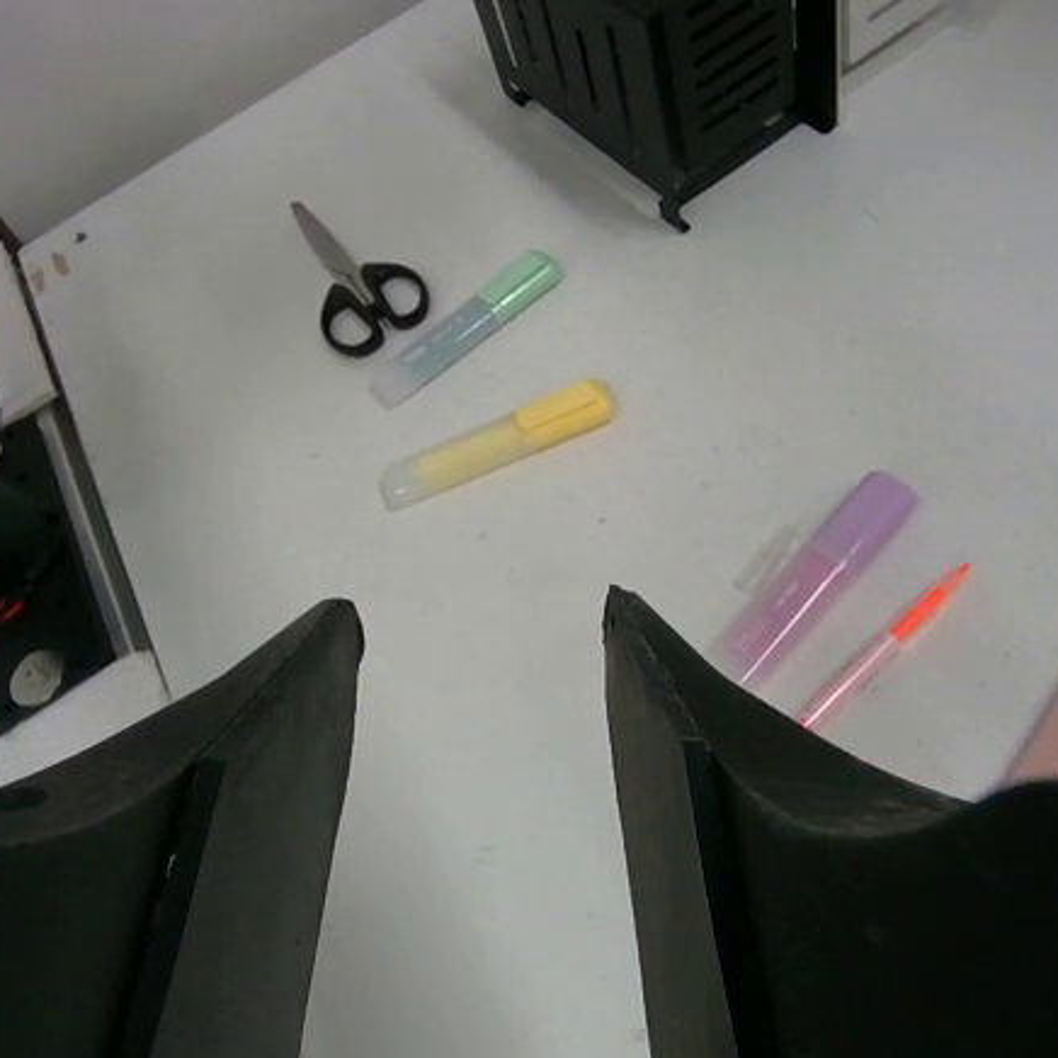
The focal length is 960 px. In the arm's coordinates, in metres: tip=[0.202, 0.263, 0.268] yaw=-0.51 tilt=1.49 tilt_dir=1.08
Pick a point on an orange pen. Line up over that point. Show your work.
Orange pen: at (879, 653)
Going straight down, the gripper lands at: (678, 927)
Offset right in the picture: about 0.089 m
Offset up in the picture: about 0.091 m
Picture right, in the arm's axes = (cos(yaw), sin(yaw)) = (cos(-0.51), sin(-0.51)) = (0.873, -0.488)
Picture up, in the arm's axes = (-sin(yaw), cos(yaw)) = (0.488, 0.873)
Move = offset right * picture right + offset up * picture up = 0.089 * (0.873, -0.488) + 0.091 * (0.488, 0.873) = (0.122, 0.036) m
Target = tip + move = (0.202, 0.263) + (0.122, 0.036) = (0.324, 0.299) m
Distance to move = sqrt(0.122^2 + 0.036^2) = 0.127 m
Lined up before the move (within 0.02 m)? 0.127 >= 0.02, so no
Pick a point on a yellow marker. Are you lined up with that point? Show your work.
Yellow marker: at (576, 411)
Going straight down, the gripper lands at: (678, 927)
Offset right in the picture: about -0.021 m
Offset up in the picture: about 0.226 m
Picture right, in the arm's axes = (cos(yaw), sin(yaw)) = (cos(-0.51), sin(-0.51)) = (0.873, -0.488)
Picture up, in the arm's axes = (-sin(yaw), cos(yaw)) = (0.488, 0.873)
Move = offset right * picture right + offset up * picture up = -0.021 * (0.873, -0.488) + 0.226 * (0.488, 0.873) = (0.092, 0.208) m
Target = tip + move = (0.202, 0.263) + (0.092, 0.208) = (0.294, 0.471) m
Distance to move = sqrt(0.092^2 + 0.208^2) = 0.227 m
Lined up (within 0.02 m)? 0.227 >= 0.02, so no
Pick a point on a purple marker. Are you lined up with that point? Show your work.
Purple marker: at (797, 595)
Going straight down, the gripper lands at: (678, 927)
Offset right in the picture: about 0.063 m
Offset up in the picture: about 0.115 m
Picture right, in the arm's axes = (cos(yaw), sin(yaw)) = (cos(-0.51), sin(-0.51)) = (0.873, -0.488)
Picture up, in the arm's axes = (-sin(yaw), cos(yaw)) = (0.488, 0.873)
Move = offset right * picture right + offset up * picture up = 0.063 * (0.873, -0.488) + 0.115 * (0.488, 0.873) = (0.111, 0.070) m
Target = tip + move = (0.202, 0.263) + (0.111, 0.070) = (0.313, 0.333) m
Distance to move = sqrt(0.111^2 + 0.070^2) = 0.131 m
Lined up (within 0.02 m)? 0.131 >= 0.02, so no
